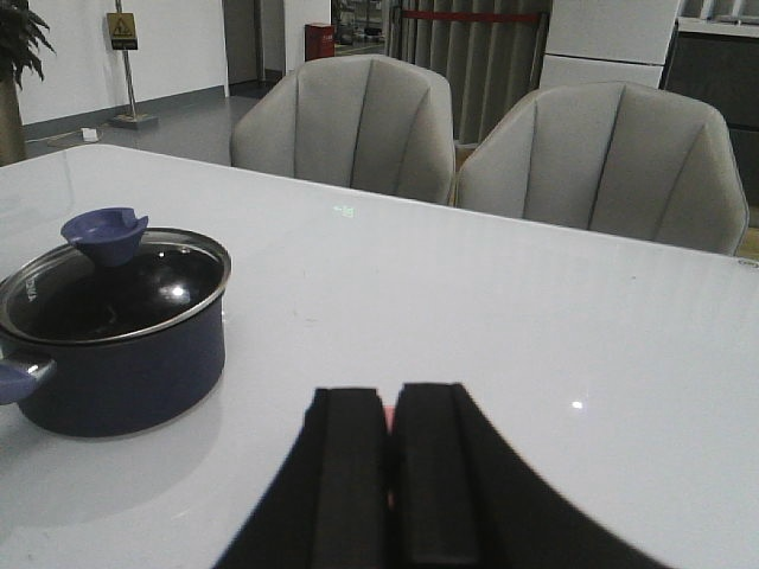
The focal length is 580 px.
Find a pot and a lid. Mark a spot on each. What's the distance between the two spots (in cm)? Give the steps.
Pot: at (112, 334), depth: about 40.2 cm
Lid: at (64, 299), depth: about 45.0 cm
Gap across the image: about 6.2 cm
Depth gap = 45.0 - 40.2 = 4.8 cm
Distance = sqrt(gap across the image^2 + depth gap^2) = sqrt(6.2^2 + 4.8^2) = 7.8 cm
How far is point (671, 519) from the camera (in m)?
0.394
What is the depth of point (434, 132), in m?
1.124
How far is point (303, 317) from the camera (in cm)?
60.1
